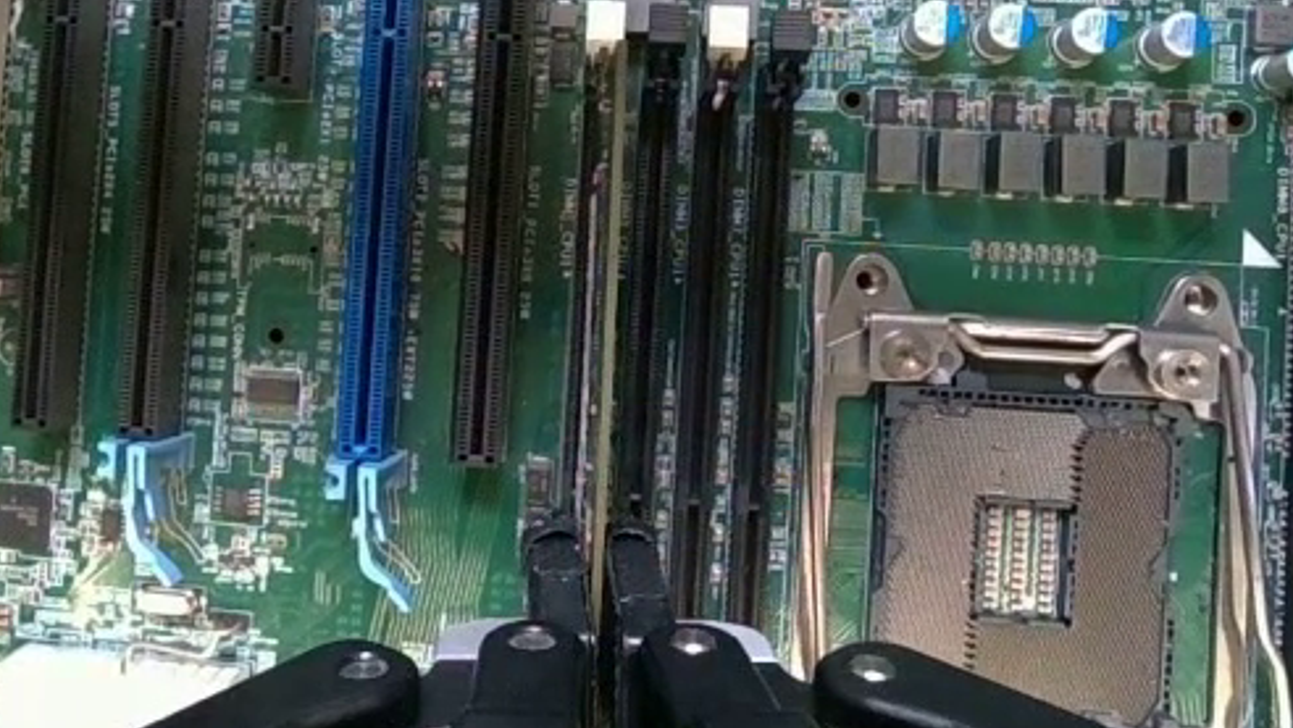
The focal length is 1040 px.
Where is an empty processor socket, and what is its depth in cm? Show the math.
Pixel: (1036, 519)
Edge pixels: (880, 540), (1163, 565)
Apparent span = sqrt((1163 - 880)**2 + (565 - 540)**2) = 284 px
True span ~ 4.8 cm
Depth = focal length * true span / apparent span = 1040 * 4.8 / 284 = 17.6 cm
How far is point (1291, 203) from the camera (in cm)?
17.8
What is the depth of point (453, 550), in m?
0.188
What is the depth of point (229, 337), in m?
0.193
